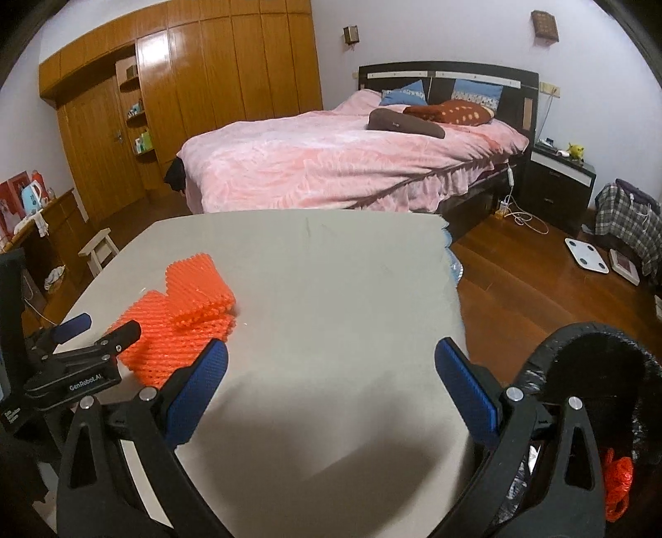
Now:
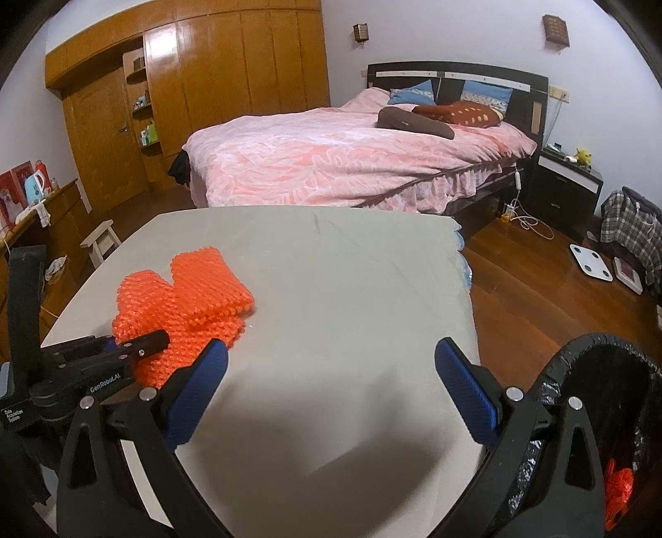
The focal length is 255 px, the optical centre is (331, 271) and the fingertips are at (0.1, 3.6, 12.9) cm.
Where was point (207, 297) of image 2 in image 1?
[193, 300]
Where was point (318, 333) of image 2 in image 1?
[310, 333]
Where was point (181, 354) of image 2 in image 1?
[177, 355]
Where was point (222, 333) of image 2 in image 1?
[213, 331]
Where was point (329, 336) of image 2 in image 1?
[321, 335]
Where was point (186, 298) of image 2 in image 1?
[175, 302]
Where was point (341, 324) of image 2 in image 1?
[333, 324]
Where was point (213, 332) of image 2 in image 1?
[204, 331]
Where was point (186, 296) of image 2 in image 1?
[176, 300]
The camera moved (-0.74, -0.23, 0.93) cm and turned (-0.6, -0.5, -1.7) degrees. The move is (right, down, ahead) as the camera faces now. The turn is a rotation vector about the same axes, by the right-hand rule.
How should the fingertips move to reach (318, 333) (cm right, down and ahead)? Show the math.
Same point in image 1: (310, 333)
Lens distortion: small
Corrected for the turn = (310, 333) rotated by (0.6, 0.5, 1.7) degrees = (311, 330)
Shift in x = 311 − 318 = -7 px, too small to triangulate
Depth by eye ≈ 20.2 cm
Right of the camera = (x − centre x) × depth ÷ focal length = (318 − 331) × 20.2 ÷ 255 = -1.0 cm
Down from the camera = (y − centre y) × depth ÷ focal length = (333 − 271) × 20.2 ÷ 255 = 4.9 cm
From the fingertips = (right, down, depth) − fingertips = (-1.0, 4.9, 20.2) − (0.1, 3.6, 12.9) = (-1.1, 1.3, 7.3) cm
Between the fingers? no
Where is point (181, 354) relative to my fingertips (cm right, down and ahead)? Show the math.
Same point in image 1: (177, 355)
Lens distortion: too large to triangulate
Depth by eye ≈ 17.1 cm
Right of the camera ≈ -12.1 cm
Down from the camera ≈ 6.7 cm
From the fingertips = (right, down, depth) − fingertips = (-12.1, 6.7, 17.1) − (0.1, 3.6, 12.9) = (-12.2, 3.1, 4.2) cm
Between the fingers? no
